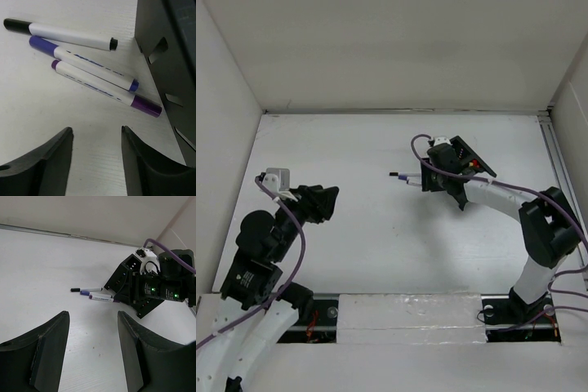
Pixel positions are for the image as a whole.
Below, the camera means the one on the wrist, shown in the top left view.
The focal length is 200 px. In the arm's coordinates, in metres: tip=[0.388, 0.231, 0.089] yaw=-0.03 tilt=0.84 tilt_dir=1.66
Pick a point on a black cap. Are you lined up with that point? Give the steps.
Black cap: at (17, 26)
Where the gripper would land if lowered straight down: (106, 120)
Error right in the picture ≈ -0.090 m
Error up in the picture ≈ 0.100 m
Picture right, in the arm's axes = (cos(yaw), sin(yaw)) = (cos(-0.03), sin(-0.03)) = (1.000, -0.030)
Picture up, in the arm's axes = (-sin(yaw), cos(yaw)) = (0.030, 1.000)
Move = error right × picture right + error up × picture up = -0.090 × (1.000, -0.030) + 0.100 × (0.030, 1.000) = (-0.087, 0.103) m
Goal = tip + move = (0.388, 0.231) + (-0.087, 0.103) = (0.301, 0.334) m
Distance to move = √((-0.087)² + 0.103²) = 0.135 m
Lined up (within 0.02 m)? 0.135 ≥ 0.02, so no
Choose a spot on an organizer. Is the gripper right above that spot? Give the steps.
Organizer: at (192, 69)
Where the gripper would land if lowered straight down: (106, 120)
Error right in the picture ≈ 0.049 m
Error up in the picture ≈ 0.035 m
Picture right, in the arm's axes = (cos(yaw), sin(yaw)) = (cos(-0.03), sin(-0.03)) = (1.000, -0.030)
Picture up, in the arm's axes = (-sin(yaw), cos(yaw)) = (0.030, 1.000)
Move = error right × picture right + error up × picture up = 0.049 × (1.000, -0.030) + 0.035 × (0.030, 1.000) = (0.050, 0.034) m
Goal = tip + move = (0.388, 0.231) + (0.050, 0.034) = (0.438, 0.265) m
Distance to move = √(0.050² + 0.034²) = 0.060 m
Lined up (within 0.02 m)? 0.060 ≥ 0.02, so no
